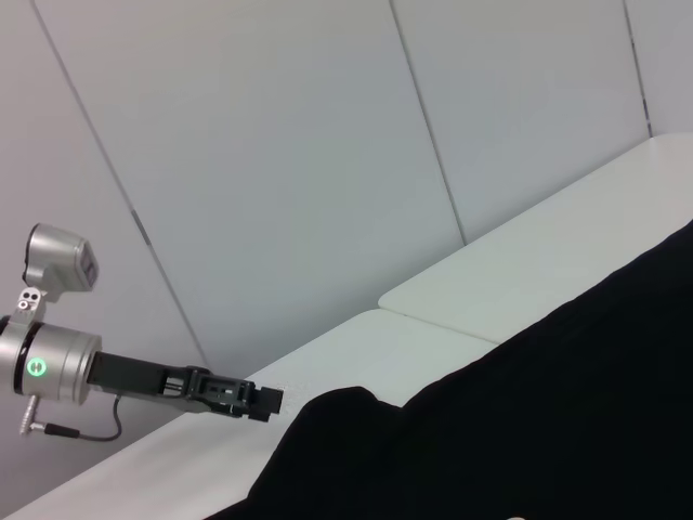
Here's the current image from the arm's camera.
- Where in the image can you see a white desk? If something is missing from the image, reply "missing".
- <509, 272>
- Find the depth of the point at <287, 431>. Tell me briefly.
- Approximately 60.6 cm.
